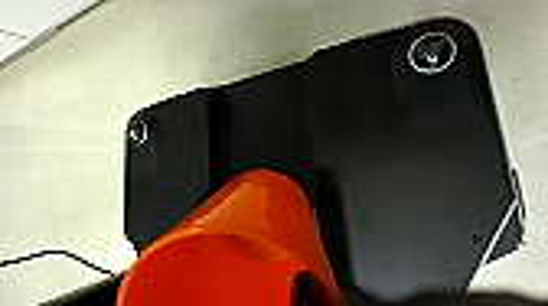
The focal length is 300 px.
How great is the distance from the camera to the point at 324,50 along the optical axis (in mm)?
444

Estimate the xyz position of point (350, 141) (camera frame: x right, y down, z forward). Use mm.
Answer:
(107, -16, 410)

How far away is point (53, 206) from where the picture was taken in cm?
123.6

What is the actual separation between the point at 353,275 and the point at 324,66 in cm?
29.7

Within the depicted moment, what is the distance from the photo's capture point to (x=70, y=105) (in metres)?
1.183

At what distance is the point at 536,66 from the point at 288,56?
513mm

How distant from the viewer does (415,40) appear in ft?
1.251

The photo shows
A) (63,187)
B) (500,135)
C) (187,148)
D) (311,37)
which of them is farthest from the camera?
(63,187)

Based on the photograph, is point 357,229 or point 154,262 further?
point 357,229

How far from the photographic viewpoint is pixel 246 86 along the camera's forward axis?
568mm

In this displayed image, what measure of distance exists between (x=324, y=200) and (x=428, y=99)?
188mm

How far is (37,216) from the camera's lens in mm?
1288

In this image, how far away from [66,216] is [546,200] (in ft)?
4.918

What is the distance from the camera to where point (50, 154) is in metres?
1.248

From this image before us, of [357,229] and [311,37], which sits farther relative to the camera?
[311,37]

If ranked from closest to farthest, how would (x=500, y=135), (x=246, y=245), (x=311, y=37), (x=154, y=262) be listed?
(x=154, y=262)
(x=246, y=245)
(x=500, y=135)
(x=311, y=37)

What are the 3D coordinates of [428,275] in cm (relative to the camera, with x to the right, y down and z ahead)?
(18.8, 14.9, 35.6)

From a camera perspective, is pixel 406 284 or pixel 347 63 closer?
pixel 406 284

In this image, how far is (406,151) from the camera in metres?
0.381

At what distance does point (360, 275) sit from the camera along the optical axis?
38.5 cm

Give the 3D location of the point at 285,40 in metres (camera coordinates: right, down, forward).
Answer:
(0.032, -0.296, 0.776)

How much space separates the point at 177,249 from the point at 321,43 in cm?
70.2

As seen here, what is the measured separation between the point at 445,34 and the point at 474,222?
231 mm
